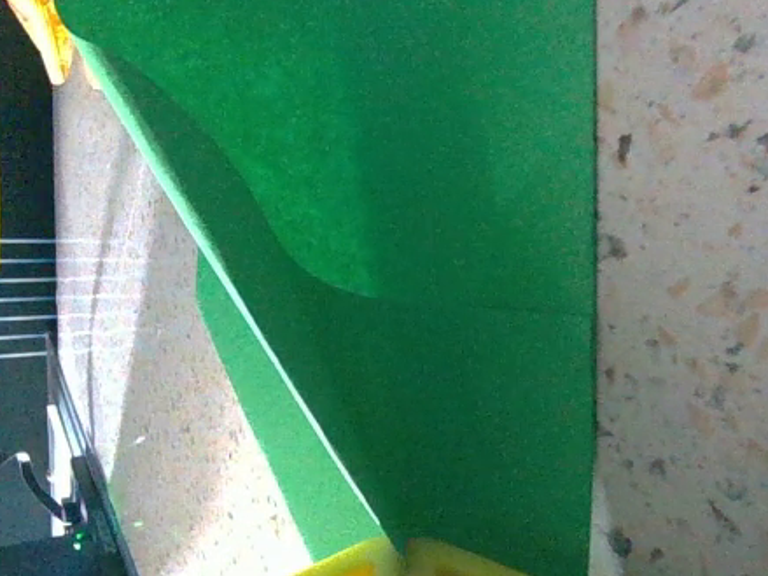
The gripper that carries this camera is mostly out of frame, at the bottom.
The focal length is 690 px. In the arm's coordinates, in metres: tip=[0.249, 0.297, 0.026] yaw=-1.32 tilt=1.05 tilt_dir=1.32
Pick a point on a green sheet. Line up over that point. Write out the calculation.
Green sheet: pixel (349, 81)
Going straight down, the gripper lands at: (510, 547)
Gap right in the image: about -0.015 m
Gap up in the image: about 0.071 m
Image right, in the arm's axes = (cos(yaw), sin(yaw)) = (cos(-1.32), sin(-1.32)) = (0.248, -0.969)
Image up, in the arm's axes = (-sin(yaw), cos(yaw)) = (0.969, 0.248)
Move = gap right * image right + gap up * image up = -0.015 * (0.248, -0.969) + 0.071 * (0.969, 0.248) = (0.065, 0.032) m
New position = tip + move = (0.249, 0.297) + (0.065, 0.032) = (0.314, 0.329) m
Distance to move = sqrt(0.065^2 + 0.032^2) = 0.072 m
Lined up before the move (within 0.02 m)? 0.072 >= 0.02, so no
